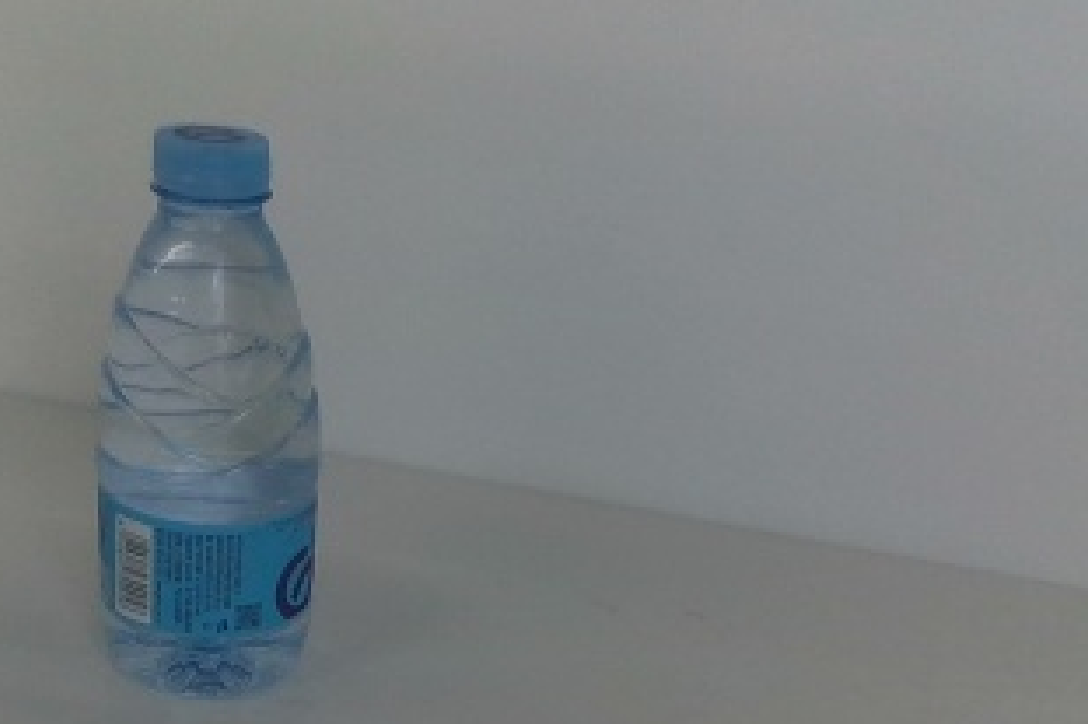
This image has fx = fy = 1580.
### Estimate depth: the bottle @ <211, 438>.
441 mm

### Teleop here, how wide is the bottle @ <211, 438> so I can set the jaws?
60 mm

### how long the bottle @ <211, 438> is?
164 mm

